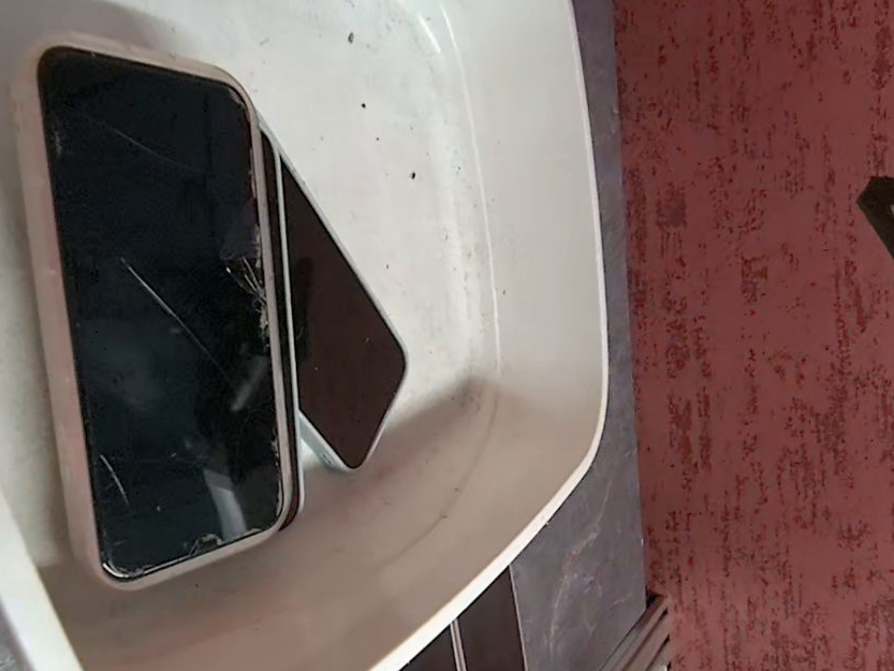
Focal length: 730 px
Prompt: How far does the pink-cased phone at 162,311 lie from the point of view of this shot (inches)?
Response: Somewhere near 9.1 inches.

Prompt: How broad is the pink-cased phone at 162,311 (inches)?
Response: Roughly 3.3 inches.

